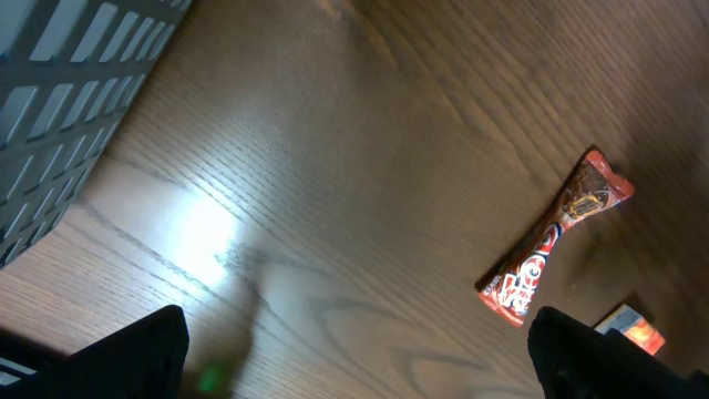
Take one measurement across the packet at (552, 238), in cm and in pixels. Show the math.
Actual span ≈ 17.1 cm
Opposite edges: (493, 309), (611, 170)
Apparent span = √((611 − 493)² + (309 − 170)²) = 182 px
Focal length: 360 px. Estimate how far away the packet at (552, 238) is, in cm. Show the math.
Depth = focal length × actual span / apparent span = 360 × 17.1 / 182 = 33.8 cm
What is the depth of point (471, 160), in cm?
32.4
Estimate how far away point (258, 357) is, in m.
0.36
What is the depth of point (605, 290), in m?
0.39
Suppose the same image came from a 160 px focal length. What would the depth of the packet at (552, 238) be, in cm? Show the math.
Depth = focal length × actual span / apparent span = 160 × 17.1 / 182 = 15.0 cm
